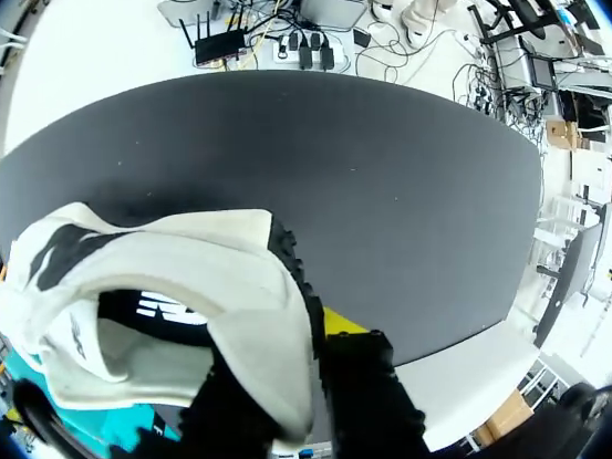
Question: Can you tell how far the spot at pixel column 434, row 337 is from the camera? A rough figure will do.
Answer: Estimated at 32 cm.

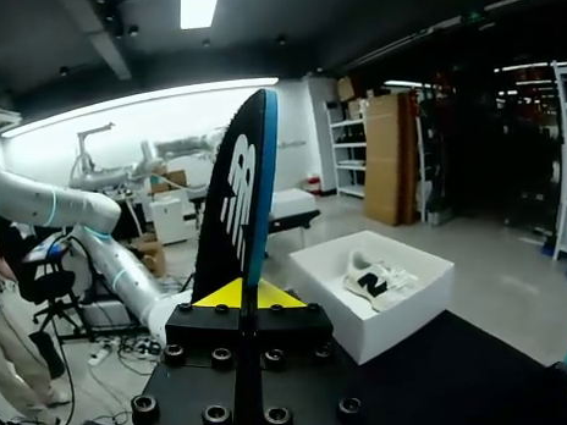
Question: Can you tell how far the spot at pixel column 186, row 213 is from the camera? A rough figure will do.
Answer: Estimated at 389 cm.

